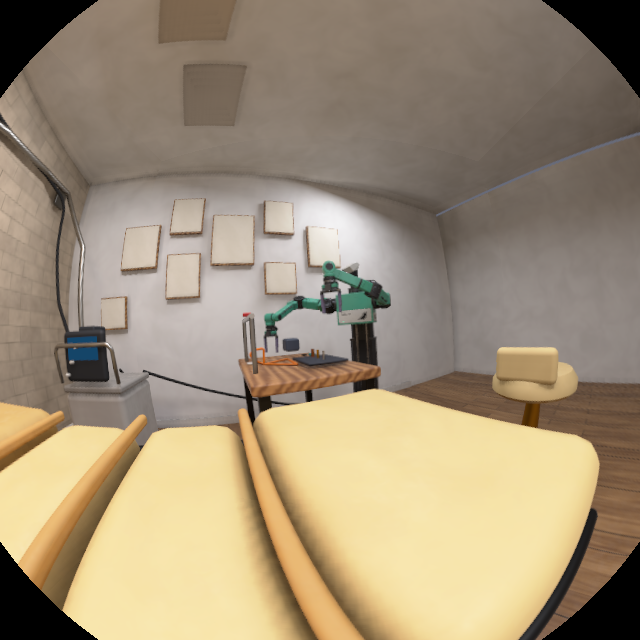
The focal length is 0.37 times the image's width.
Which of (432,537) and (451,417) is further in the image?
(451,417)

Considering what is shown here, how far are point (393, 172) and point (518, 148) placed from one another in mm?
1782

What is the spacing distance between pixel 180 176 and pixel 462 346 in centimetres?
497.6

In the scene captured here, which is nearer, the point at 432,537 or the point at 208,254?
the point at 432,537

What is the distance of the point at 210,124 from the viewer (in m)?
1.497

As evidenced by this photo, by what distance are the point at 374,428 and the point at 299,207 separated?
2793mm

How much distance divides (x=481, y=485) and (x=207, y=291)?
253.8 cm

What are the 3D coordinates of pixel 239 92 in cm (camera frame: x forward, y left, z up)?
(120.2, 66.6, 188.3)

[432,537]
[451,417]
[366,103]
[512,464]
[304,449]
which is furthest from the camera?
[366,103]

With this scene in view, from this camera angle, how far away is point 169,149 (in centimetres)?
166.1

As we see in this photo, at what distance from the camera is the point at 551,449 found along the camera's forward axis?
22.6 cm

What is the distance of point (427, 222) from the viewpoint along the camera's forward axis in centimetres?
365.3

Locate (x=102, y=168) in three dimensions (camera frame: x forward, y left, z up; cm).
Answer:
(145.1, 252.5, 175.9)

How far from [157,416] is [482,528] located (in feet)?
9.020

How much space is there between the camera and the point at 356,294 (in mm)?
1550

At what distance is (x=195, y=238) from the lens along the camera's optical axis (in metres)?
2.218

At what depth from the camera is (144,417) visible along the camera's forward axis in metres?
0.584

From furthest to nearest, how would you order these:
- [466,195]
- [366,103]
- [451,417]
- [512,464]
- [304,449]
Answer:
1. [466,195]
2. [366,103]
3. [451,417]
4. [304,449]
5. [512,464]

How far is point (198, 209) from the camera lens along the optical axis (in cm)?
217.0

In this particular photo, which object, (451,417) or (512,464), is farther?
(451,417)

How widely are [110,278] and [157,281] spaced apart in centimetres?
61.6

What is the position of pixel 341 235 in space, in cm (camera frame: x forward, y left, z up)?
(292.2, -28.1, 110.4)

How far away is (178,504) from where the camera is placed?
26.5cm
